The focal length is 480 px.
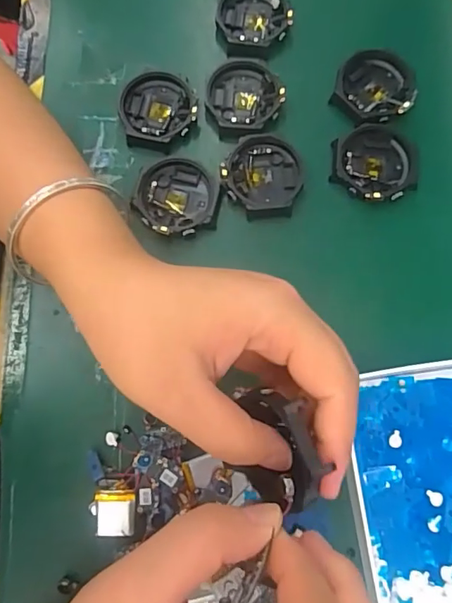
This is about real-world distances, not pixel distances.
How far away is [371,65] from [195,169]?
0.138 m

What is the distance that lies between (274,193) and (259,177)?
14 mm

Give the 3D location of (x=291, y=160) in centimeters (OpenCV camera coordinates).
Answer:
(4.2, -8.9, 30.6)

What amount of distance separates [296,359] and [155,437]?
0.376 ft

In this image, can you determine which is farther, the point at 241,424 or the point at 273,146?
the point at 273,146

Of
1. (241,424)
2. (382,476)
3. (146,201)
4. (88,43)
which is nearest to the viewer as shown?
(241,424)

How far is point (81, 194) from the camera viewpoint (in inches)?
8.66

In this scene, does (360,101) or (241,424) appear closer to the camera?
(241,424)

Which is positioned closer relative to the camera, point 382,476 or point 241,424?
point 241,424

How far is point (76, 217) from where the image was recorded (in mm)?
213

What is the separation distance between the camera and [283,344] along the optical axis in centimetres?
17.2

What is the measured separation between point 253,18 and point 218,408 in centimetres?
27.9

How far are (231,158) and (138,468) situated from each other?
0.189 meters

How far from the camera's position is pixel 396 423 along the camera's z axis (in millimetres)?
270

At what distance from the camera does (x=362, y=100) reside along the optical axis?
0.316m

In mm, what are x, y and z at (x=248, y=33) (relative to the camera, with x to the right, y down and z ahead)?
(15, -182, 327)

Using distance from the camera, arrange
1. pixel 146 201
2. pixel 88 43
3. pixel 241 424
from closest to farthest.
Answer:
pixel 241 424, pixel 146 201, pixel 88 43

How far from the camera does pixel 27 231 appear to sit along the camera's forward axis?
215 mm

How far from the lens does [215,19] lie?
0.322m

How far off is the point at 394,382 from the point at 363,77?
20.0 cm

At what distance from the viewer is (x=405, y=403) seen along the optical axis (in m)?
0.273

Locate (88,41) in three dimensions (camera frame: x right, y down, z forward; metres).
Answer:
(-0.093, -0.176, 0.327)

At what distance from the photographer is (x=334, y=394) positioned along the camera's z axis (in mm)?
172
